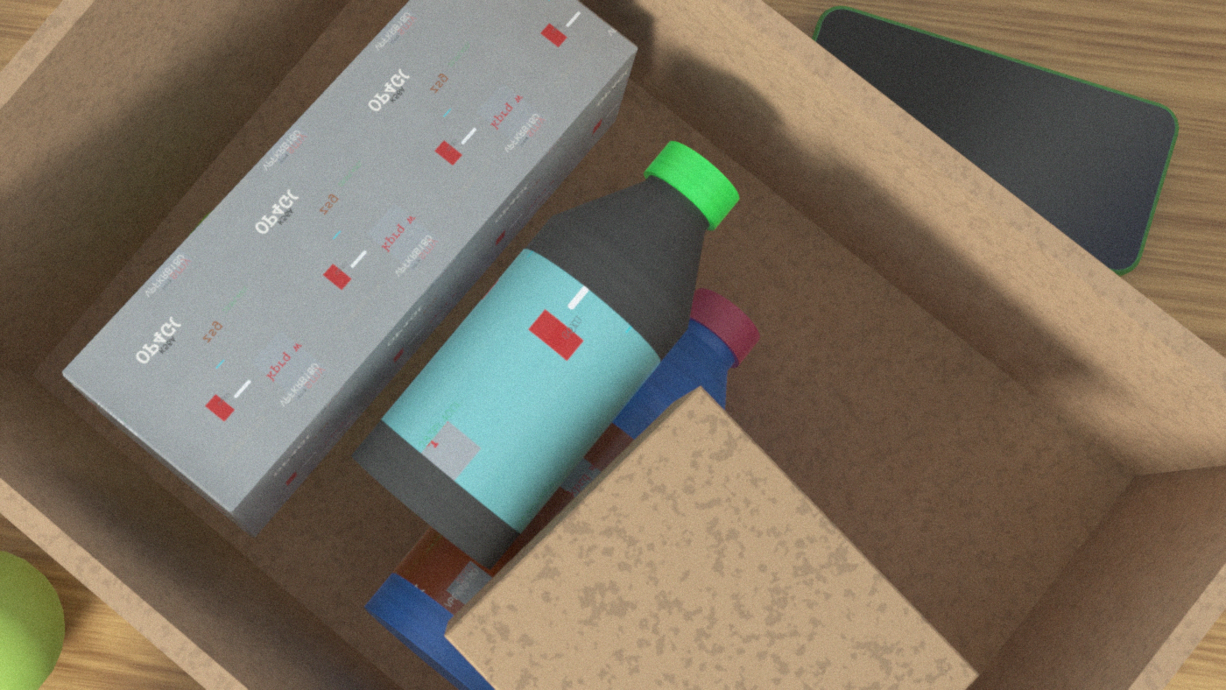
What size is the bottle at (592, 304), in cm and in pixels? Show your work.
Real size ~ 14.5 cm
Endpoints: (418, 515), (710, 163)
Size in pixels = sqrt((710 - 418)**2 + (515 - 163)**2) = 457 px
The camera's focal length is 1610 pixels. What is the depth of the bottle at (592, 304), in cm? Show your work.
Depth = focal length * real size / size in pixels = 1610 * 14.5 / 457 = 51.1 cm
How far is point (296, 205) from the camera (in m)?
0.51
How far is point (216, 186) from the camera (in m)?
0.65
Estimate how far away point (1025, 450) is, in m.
0.63
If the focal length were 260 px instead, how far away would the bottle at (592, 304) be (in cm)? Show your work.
Depth = focal length * real size / size in pixels = 260 * 14.5 / 457 = 8.2 cm
